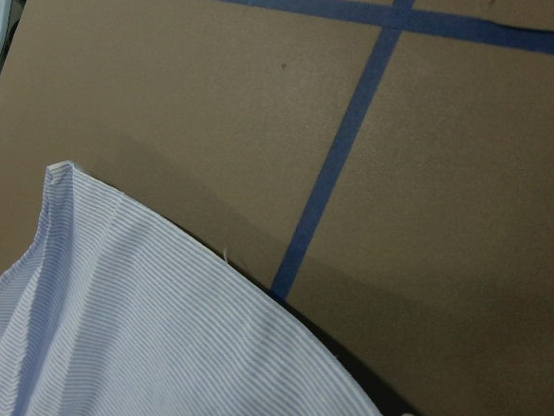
What is the distance between the point at (111, 387) and the point at (200, 314), measured point to point? Give it in m.
0.092
What depth does the camera see the point at (125, 115) at? Give it in m.
0.306
The point at (506, 23) or the point at (111, 387), farther from camera?
point at (111, 387)
which one is more distant the point at (172, 24) or the point at (200, 314)
point at (172, 24)
Camera-to-point at (516, 375) range? Give it in m.
0.147
Compute the norm of the vector from the point at (456, 310) to the point at (516, 375). Give it in m.
0.028
